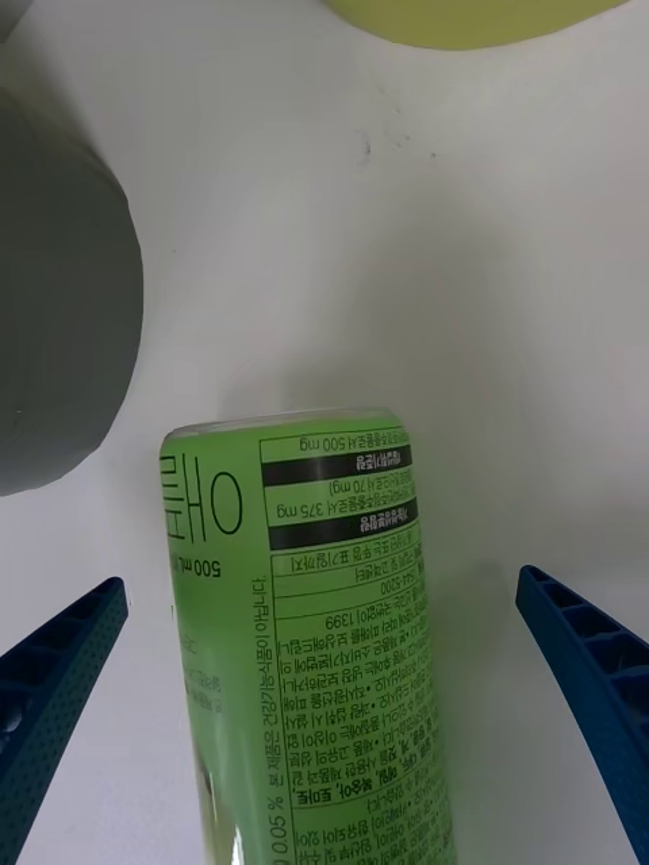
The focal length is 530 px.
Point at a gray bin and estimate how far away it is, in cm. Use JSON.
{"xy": [60, 326], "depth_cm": 16.7}
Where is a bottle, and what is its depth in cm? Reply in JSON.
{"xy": [317, 637], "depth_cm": 10.7}
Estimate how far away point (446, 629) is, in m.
0.156
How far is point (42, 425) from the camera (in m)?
0.178
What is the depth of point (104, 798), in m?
0.217
